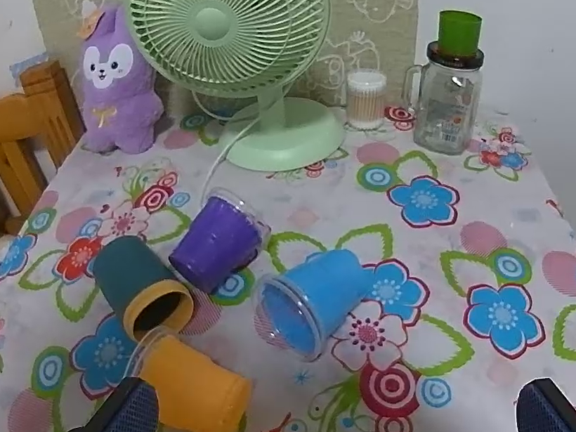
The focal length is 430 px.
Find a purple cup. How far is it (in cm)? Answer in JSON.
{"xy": [228, 232], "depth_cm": 38.4}
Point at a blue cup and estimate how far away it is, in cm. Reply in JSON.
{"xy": [306, 303], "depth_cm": 31.5}
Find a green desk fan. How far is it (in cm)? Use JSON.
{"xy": [228, 8], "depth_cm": 34.1}
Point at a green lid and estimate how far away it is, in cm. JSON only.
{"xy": [459, 29], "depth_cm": 44.1}
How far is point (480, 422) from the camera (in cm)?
31.4
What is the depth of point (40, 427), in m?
0.300
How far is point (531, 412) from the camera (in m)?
0.100
